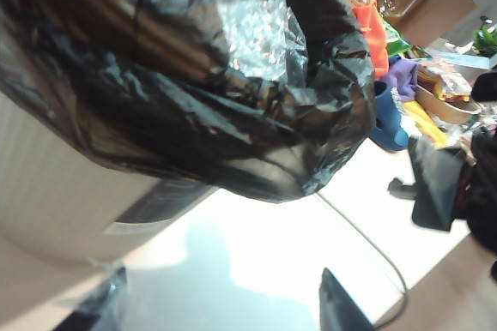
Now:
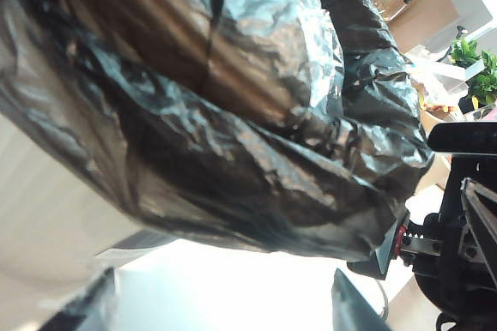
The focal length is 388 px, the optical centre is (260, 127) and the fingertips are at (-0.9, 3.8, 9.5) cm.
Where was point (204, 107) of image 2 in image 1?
[134, 67]
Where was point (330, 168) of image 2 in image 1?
[246, 112]
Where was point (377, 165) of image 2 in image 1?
[294, 113]
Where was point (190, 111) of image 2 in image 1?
[122, 71]
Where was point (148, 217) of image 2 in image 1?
[101, 156]
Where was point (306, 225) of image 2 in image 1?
[229, 158]
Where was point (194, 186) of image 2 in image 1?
[134, 130]
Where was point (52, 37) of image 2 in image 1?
[22, 26]
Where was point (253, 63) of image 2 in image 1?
[173, 34]
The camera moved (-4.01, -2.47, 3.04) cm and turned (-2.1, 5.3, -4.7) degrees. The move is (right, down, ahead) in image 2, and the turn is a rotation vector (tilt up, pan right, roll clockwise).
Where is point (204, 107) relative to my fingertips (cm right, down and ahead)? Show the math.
Same point in image 1: (134, 67)
Lens distortion: small
Without the rotation = (134, 67) rotated by (2.1, -5.3, 4.7) degrees = (98, 38)
Parallax in x = 98 - 204 = -106 px
Pixels from centre = 98 - 260 = -162 px
Depth = (focal length * move right - pixels from centre * move ahead) / parallax = (388 * (-4.01) - (-162) * 3.04) / (-106) = (-1555.88 - (-492.48)) / (-106) = -1063.4 / (-106) = 10.0 cm
Right of the camera = (x - centre x) * depth / focal length = (204 - 260) * 10.0 / 388 = -1.4 cm
Down from the camera = (y - centre y) * depth / focal length = (107 - 127) * 10.0 / 388 = -0.5 cm
From the fingertips = (right, down, depth) - fingertips = (-1.4, -0.5, 10.0) - (-0.9, 3.8, 9.5) = (-0.5, -4.3, 0.5) cm
Is that point where the fingertips would close? no
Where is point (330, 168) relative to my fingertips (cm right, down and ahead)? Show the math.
Same point in image 1: (246, 112)
Lens distortion: small
Without the rotation = (246, 112) rotated by (2.1, -5.3, 4.7) degrees = (212, 95)
Parallax in x = 212 - 330 = -118 px
Pixels from centre = 212 - 260 = -48 px
Depth = (focal length * move right - pixels from centre * move ahead) / parallax = (388 * (-4.01) - (-48) * 3.04) / (-118) = (-1555.88 - (-145.92)) / (-118) = -1409.96 / (-118) = 11.9 cm
Right of the camera = (x - centre x) * depth / focal length = (330 - 260) * 11.9 / 388 = 2.1 cm
Down from the camera = (y - centre y) * depth / focal length = (168 - 127) * 11.9 / 388 = 1.3 cm
From the fingertips = (right, down, depth) - fingertips = (2.1, 1.3, 11.9) - (-0.9, 3.8, 9.5) = (3.0, -2.5, 2.4) cm
Is that point where the fingertips would close? no
